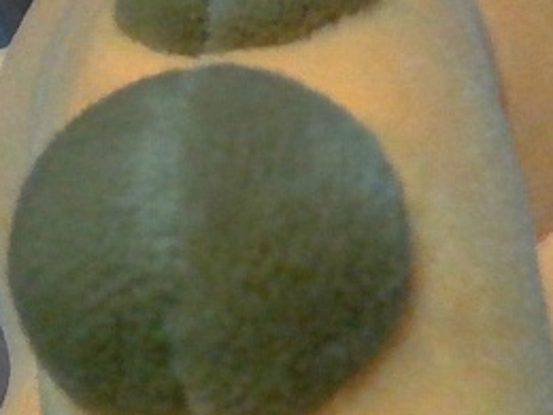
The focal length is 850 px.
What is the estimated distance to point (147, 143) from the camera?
59mm

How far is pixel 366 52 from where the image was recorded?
69 mm

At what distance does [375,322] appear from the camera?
63 millimetres

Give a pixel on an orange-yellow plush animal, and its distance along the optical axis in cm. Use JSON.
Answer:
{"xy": [352, 269], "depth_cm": 6.2}

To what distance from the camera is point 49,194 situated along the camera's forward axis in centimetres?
6.1

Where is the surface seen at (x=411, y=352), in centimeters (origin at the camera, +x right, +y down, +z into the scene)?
(1.0, 1.1, 6.7)

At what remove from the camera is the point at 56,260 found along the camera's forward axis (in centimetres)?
5.9

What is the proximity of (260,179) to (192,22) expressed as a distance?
1.5cm

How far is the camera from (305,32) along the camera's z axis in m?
0.068

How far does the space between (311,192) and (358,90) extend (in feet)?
0.037

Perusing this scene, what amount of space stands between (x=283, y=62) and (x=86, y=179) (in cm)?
1.8

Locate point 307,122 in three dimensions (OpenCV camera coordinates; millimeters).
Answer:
(2, -6, 63)

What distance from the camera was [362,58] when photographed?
0.069 m

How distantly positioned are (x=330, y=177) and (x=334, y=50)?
0.040ft

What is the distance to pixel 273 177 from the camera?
0.060m
